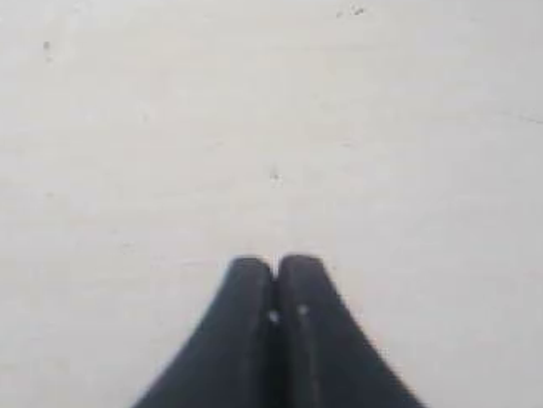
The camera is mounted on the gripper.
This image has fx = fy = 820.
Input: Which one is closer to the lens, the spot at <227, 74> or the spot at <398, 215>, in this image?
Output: That's the spot at <398, 215>.
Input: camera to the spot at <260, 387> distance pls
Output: Roughly 0.087 metres from the viewpoint.
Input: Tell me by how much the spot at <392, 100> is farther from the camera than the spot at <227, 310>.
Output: Something like 0.349 metres.
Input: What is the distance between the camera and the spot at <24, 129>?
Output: Approximately 0.439 metres.
